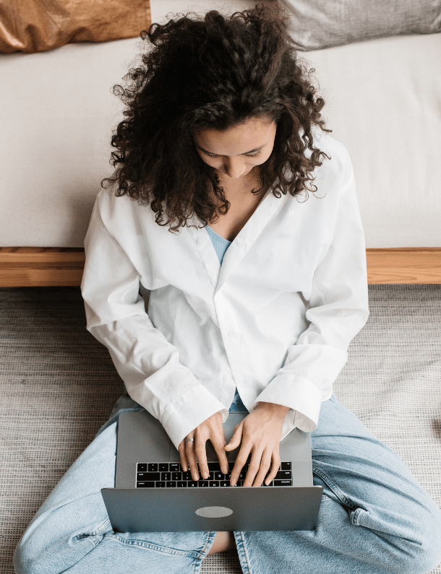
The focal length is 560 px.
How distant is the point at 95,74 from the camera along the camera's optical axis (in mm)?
1416

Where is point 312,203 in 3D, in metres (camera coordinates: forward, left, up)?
(1.01, -0.17, 0.15)

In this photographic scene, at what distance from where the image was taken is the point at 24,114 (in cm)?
134

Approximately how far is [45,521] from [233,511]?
0.35 meters

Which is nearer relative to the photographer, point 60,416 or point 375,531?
point 375,531

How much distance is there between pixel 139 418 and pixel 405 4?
1195mm

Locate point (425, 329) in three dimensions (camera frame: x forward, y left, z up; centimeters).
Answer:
(159, -58, -12)

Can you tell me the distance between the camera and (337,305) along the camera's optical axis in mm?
1131

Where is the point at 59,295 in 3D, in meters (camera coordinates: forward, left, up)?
(1.69, 0.48, -0.03)

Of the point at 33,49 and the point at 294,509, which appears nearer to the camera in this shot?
the point at 294,509

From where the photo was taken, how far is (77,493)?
1.07 metres

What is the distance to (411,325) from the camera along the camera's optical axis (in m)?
1.60

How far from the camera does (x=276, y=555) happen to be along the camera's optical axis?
1152mm

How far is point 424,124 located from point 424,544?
913 mm

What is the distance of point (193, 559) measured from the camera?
1147 mm

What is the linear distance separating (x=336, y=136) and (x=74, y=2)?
0.72m

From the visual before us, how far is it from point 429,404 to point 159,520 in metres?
0.79

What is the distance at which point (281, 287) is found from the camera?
3.67 feet

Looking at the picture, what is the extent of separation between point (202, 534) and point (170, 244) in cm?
60

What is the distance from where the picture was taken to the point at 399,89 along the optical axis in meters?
1.38
